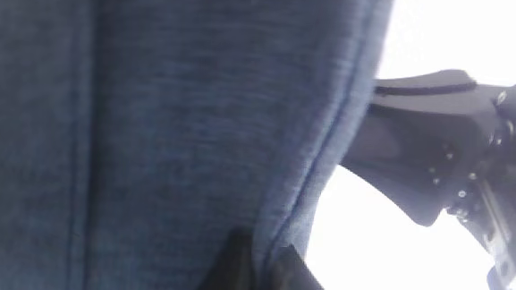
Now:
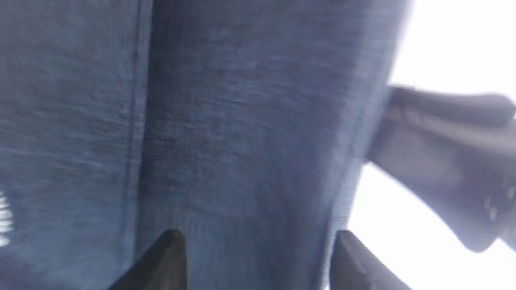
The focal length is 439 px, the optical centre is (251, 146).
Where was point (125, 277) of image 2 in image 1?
on the gripper
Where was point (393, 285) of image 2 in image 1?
on the gripper
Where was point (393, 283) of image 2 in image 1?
on the gripper
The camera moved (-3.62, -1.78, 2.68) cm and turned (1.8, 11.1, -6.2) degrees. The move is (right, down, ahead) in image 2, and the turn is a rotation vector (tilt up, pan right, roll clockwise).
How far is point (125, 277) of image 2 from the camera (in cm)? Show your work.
Match in image 1: it moves with the camera, so can't triangulate
Estimated depth ≈ 9.2 cm
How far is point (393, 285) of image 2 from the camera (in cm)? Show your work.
Match in image 1: it moves with the camera, so can't triangulate
Estimated depth ≈ 8.8 cm
